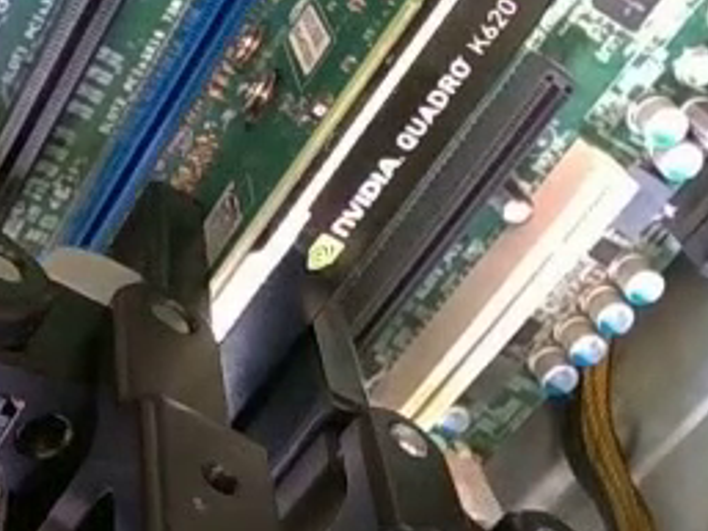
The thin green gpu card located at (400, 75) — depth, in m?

0.135 meters.

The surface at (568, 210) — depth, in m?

0.218 meters.

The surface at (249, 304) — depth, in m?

0.135 meters.

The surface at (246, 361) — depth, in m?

0.136 meters.

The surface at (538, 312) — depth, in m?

0.245 meters.

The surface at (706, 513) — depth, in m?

0.221 meters.

